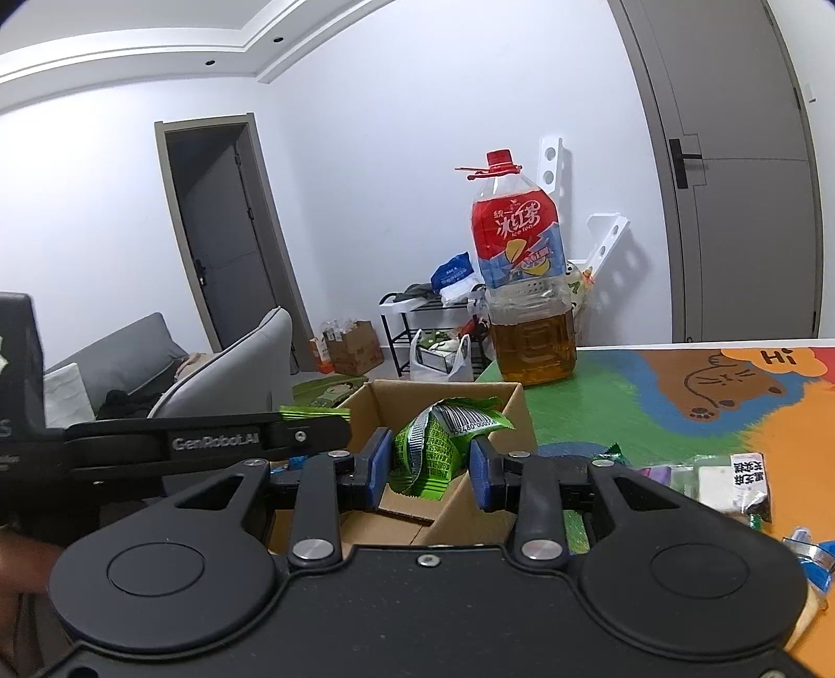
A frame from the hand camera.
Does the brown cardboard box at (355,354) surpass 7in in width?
Yes.
